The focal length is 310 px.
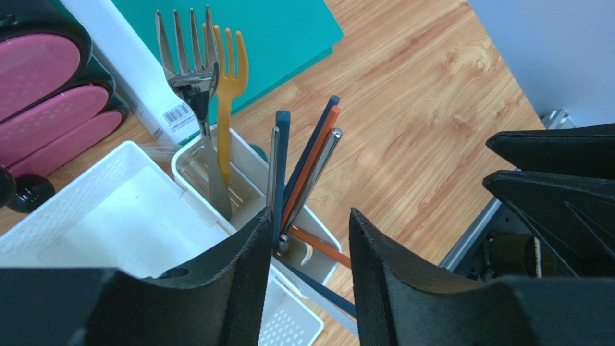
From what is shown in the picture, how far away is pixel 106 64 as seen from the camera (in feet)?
0.947

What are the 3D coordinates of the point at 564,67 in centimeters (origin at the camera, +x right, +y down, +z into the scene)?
(41.5, -17.8, 50.7)

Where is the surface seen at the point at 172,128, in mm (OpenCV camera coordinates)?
(-135, -46, 299)

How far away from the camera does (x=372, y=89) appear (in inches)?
16.18

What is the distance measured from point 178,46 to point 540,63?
0.607 metres

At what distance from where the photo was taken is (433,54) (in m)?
0.458

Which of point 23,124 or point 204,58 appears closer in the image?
point 204,58

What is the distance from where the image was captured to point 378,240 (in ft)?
0.338

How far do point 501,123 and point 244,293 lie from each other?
534 mm

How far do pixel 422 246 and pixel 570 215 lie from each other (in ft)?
0.860

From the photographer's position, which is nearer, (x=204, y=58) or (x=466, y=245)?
(x=204, y=58)

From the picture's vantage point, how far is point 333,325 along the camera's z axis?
35.4cm

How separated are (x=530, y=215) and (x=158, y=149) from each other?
309mm

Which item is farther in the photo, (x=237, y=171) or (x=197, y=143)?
(x=237, y=171)

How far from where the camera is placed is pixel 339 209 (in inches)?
14.70

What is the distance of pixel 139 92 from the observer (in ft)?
0.956

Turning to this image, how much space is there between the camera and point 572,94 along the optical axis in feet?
1.722

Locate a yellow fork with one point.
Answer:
[231, 68]

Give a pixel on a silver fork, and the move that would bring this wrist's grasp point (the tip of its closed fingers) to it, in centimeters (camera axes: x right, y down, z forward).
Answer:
[191,79], offset (-6.1, -6.8, 1.0)
